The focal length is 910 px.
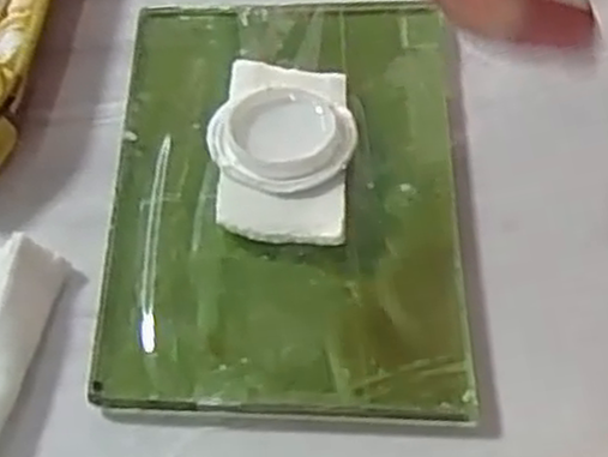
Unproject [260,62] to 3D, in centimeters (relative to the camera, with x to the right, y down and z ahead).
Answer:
(-0.9, -3.5, 19.6)

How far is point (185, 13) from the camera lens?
21.4cm

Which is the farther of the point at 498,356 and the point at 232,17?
the point at 232,17

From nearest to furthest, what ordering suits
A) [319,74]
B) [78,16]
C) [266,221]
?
1. [266,221]
2. [319,74]
3. [78,16]

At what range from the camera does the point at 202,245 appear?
16.8cm

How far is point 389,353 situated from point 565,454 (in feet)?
0.109

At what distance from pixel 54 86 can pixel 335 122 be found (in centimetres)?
6.7

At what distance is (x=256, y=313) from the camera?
159mm

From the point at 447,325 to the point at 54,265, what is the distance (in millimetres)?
72

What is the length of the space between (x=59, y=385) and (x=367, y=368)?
0.053 metres

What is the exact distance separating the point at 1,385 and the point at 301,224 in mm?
58

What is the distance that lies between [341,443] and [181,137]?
7.2 centimetres

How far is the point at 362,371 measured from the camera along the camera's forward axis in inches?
5.96

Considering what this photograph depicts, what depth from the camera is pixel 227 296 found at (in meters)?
0.162

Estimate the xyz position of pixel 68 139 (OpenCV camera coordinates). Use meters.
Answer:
(-0.049, -0.018, 0.195)

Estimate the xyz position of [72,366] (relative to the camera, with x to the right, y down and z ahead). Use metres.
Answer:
(-0.040, 0.024, 0.160)

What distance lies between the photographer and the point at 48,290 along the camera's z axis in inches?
6.52

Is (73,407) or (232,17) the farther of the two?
(232,17)

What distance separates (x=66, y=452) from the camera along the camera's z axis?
150mm

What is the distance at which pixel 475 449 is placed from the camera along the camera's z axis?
14.7 centimetres

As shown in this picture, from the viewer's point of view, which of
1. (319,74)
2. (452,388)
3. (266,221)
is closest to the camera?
(452,388)

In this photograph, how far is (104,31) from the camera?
0.710 ft
